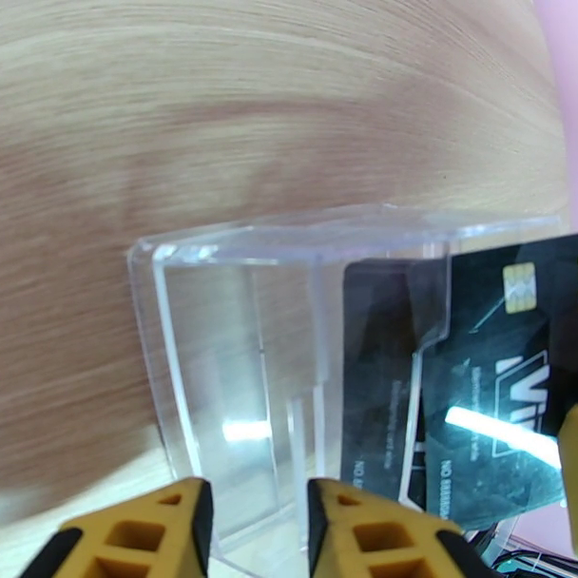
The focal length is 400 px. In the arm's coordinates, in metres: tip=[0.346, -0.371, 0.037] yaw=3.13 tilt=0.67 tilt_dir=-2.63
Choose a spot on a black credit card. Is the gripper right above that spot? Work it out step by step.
Black credit card: pixel (515, 359)
Spot straight below the gripper: (206, 449)
Error right in the image ~ 0.050 m
Error up in the image ~ 0.035 m
Image right, in the arm's axes = (cos(yaw), sin(yaw)) = (cos(3.13), sin(3.13)) = (-1.000, 0.012)
Image up, in the arm's axes = (-sin(yaw), cos(yaw)) = (-0.012, -1.000)
Move = error right * image right + error up * image up = 0.050 * (-1.000, 0.012) + 0.035 * (-0.012, -1.000) = (-0.050, -0.034) m
Target = tip + move = (0.346, -0.371) + (-0.050, -0.034) = (0.296, -0.405) m
Length of the move = sqrt((-0.050)**2 + (-0.034)**2) = 0.060 m
Lined up (within 0.02 m)? 0.060 >= 0.02, so no
